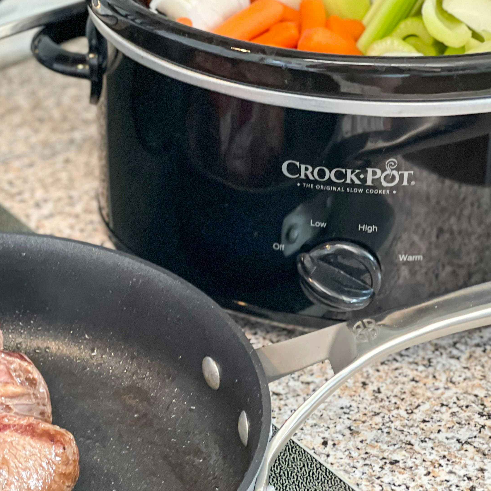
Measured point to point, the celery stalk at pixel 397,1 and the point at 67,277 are 25.5 centimeters apart.
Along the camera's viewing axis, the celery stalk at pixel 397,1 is 83.0 centimeters out.
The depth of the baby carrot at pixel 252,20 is 83.1 centimeters.
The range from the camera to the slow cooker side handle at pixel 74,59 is 84.2 centimeters.
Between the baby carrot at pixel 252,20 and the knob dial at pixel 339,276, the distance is 17.0 centimeters.
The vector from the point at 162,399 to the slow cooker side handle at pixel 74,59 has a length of 21.5 centimeters.
